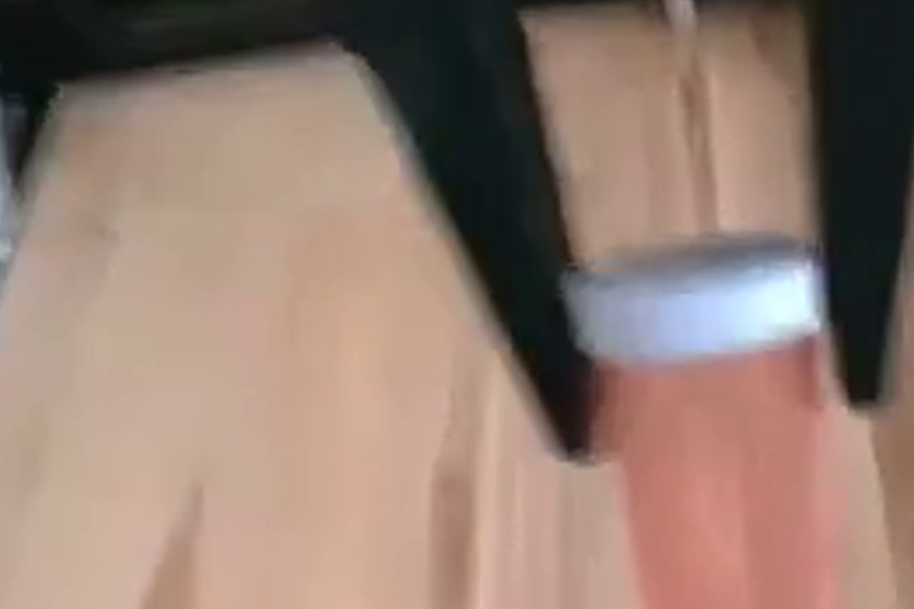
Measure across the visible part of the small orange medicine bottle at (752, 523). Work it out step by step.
True span ≈ 2.3 cm
Opposite edges: (631, 547), (837, 507)
Span in pixels = √((837 - 631)² + (547 - 507)²) = 210 px
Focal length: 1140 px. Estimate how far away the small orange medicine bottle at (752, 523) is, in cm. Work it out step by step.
Distance from the camera = focal length · true span / span in pixels = 1140 · 2.3 / 210 = 12.5 cm
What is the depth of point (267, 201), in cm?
48.3
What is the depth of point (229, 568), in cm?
38.7
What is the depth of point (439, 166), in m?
0.11
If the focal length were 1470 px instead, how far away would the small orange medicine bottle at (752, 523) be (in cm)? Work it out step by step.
Distance from the camera = focal length · true span / span in pixels = 1470 · 2.3 / 210 = 16.1 cm
